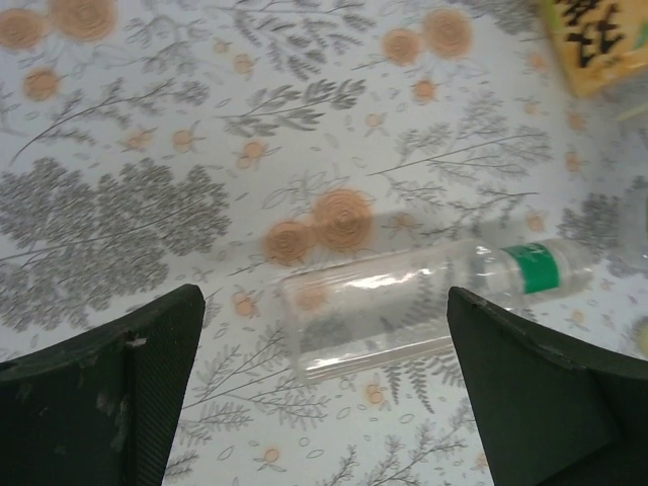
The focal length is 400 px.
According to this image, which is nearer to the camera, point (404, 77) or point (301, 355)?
point (301, 355)

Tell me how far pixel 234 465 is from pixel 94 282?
0.147 m

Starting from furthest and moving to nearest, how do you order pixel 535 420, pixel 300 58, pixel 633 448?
1. pixel 300 58
2. pixel 535 420
3. pixel 633 448

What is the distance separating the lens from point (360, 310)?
0.277 metres

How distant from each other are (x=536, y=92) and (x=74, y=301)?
1.220 ft

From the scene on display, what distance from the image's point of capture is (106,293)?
249 mm

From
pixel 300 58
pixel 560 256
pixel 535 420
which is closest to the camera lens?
pixel 535 420

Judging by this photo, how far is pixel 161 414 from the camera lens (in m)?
0.112

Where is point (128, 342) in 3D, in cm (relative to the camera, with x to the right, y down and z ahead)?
(-4.6, 2.4, 9.4)

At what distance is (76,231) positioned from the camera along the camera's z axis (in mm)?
249

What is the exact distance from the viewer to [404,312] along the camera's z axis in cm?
28.2

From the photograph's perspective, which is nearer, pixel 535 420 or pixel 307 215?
pixel 535 420

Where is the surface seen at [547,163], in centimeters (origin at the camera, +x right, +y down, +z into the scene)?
(18.1, -6.4, 31.4)

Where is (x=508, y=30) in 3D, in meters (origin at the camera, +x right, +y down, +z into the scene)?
(0.153, -0.173, 0.319)

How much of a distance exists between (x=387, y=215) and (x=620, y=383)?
226mm

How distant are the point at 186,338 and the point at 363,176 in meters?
0.190

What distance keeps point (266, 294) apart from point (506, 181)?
0.664ft

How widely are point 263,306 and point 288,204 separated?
71 mm

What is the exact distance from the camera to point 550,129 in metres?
0.318

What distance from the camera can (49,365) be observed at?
73 mm

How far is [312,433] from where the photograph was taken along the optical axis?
264 mm

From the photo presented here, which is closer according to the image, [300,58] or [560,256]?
[560,256]

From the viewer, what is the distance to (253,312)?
264 mm
